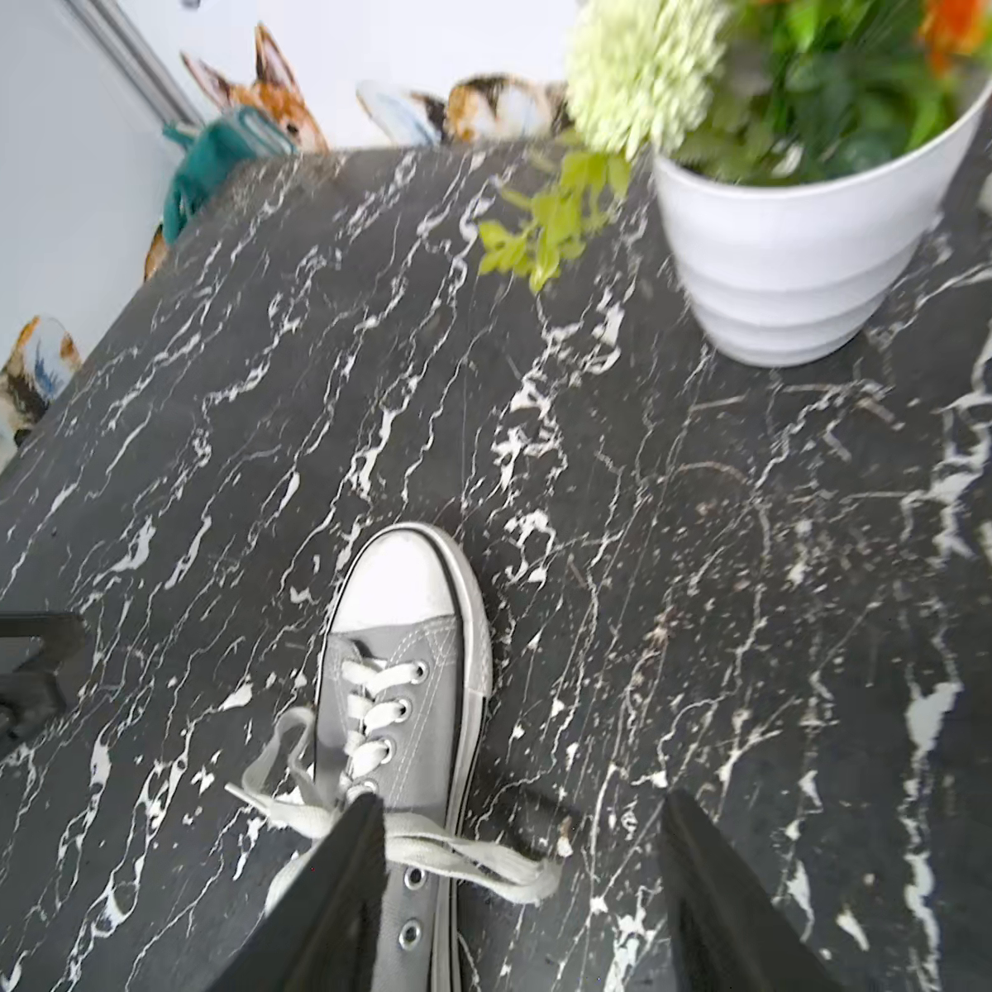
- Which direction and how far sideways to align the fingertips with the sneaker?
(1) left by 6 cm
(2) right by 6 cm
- (1) left by 6 cm
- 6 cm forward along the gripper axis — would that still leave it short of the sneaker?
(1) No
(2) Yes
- (2) Yes
